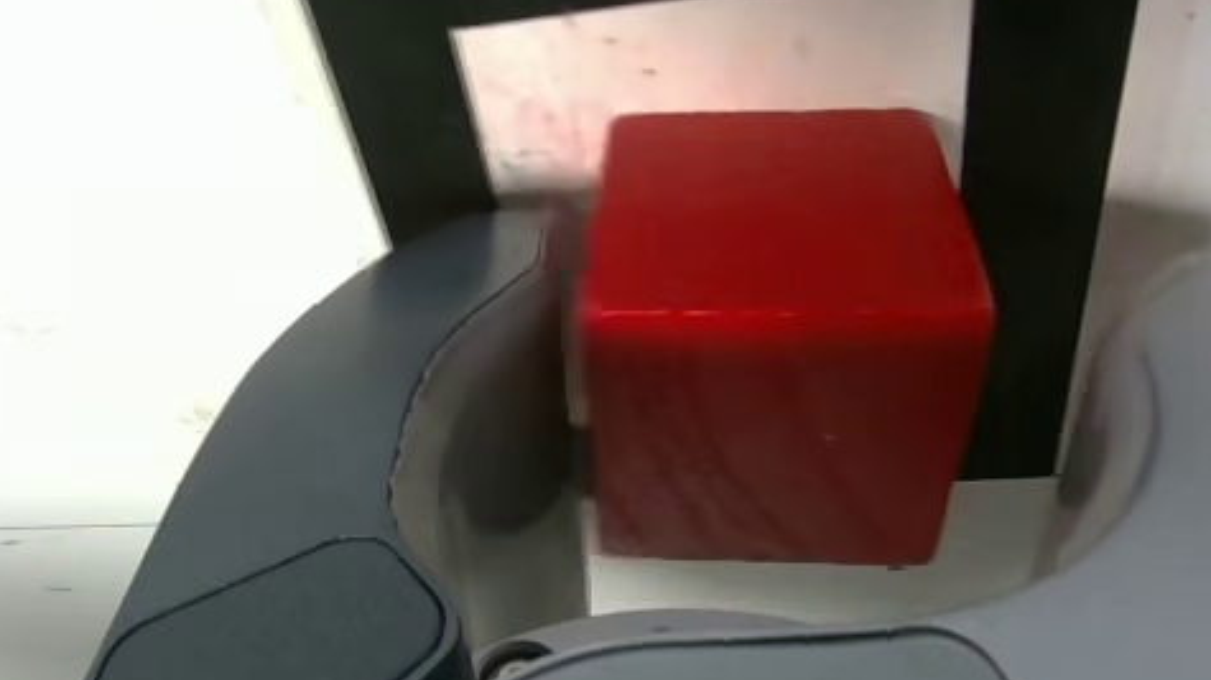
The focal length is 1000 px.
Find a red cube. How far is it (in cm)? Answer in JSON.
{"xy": [778, 324], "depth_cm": 9.6}
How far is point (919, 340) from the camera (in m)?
0.094
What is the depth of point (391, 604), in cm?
7.0
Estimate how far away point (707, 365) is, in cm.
9.9
